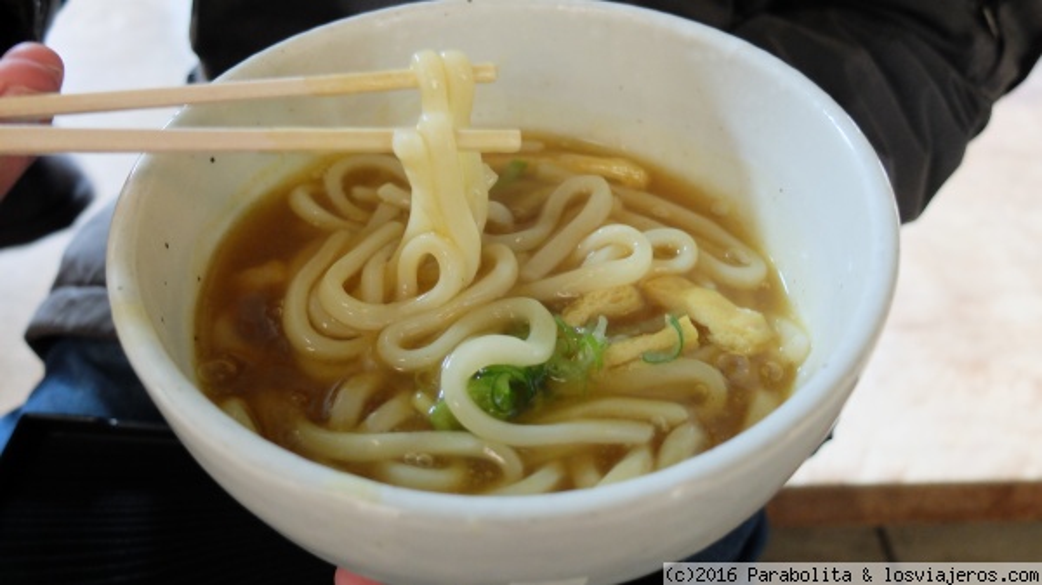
Input: Longest visible extent of the brown broth at <294, 393> (inches)?
Output: 5.2 inches
Input: How far into the scene is the brown broth at <294, 393>, counting from the camera (inches)?
Output: 12.4 inches
